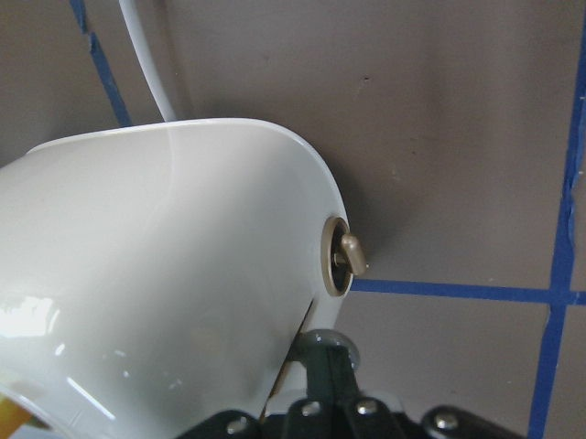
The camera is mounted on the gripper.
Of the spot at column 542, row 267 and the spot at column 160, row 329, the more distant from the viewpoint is the spot at column 542, row 267.
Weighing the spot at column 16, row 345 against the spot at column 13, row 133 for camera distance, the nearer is the spot at column 16, row 345.
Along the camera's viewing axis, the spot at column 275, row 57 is 21.3 centimeters out.
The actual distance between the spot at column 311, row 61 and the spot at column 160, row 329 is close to 14.6 centimeters.
